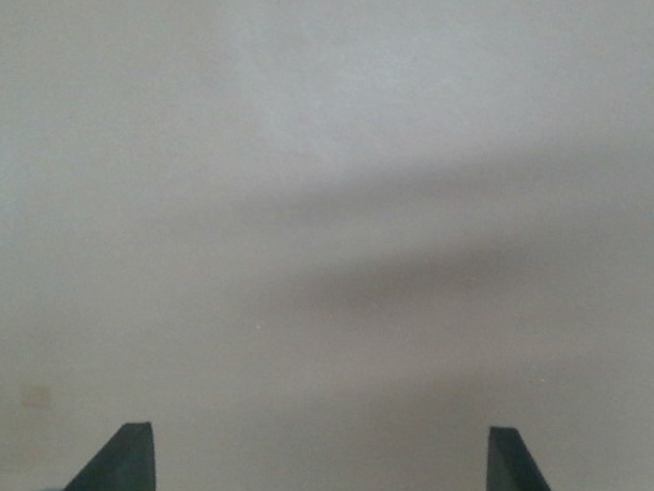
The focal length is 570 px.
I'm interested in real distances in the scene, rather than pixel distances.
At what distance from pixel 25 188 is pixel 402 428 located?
41.7 centimetres

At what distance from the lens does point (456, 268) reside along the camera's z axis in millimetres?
507

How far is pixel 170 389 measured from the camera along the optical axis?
1.842 ft

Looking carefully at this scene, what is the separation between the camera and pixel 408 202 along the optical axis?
0.500 meters

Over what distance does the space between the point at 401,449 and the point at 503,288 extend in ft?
0.611

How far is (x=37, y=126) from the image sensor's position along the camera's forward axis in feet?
1.714

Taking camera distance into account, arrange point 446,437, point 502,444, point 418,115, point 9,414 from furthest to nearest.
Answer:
point 9,414
point 446,437
point 418,115
point 502,444

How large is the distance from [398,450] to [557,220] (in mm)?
266

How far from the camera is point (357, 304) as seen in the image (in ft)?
1.719

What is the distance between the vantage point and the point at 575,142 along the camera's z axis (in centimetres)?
47.3

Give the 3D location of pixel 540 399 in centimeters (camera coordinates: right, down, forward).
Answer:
(20.1, 14.5, 52.3)

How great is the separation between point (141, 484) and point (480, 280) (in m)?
0.406

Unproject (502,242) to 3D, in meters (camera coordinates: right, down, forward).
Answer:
(0.157, -0.003, 0.498)

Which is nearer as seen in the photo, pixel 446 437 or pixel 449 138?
pixel 449 138

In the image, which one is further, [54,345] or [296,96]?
[54,345]

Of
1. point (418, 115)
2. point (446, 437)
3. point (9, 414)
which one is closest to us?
point (418, 115)

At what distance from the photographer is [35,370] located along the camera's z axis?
57.2cm

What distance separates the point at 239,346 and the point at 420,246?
0.637 ft

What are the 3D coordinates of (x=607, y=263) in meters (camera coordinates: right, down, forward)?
(0.251, 0.016, 0.491)

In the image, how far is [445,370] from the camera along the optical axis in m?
0.527

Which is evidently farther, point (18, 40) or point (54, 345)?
point (54, 345)

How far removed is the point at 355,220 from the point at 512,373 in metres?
0.204

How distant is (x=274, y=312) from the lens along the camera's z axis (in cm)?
53.4
